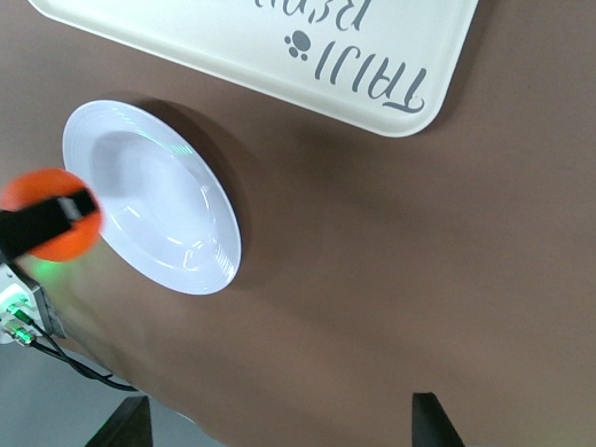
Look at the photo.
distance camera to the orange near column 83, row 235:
13.6 inches
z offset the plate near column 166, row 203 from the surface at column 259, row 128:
3.9 inches
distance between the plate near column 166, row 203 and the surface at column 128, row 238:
3.0 inches
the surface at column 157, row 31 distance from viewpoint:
14.3 inches
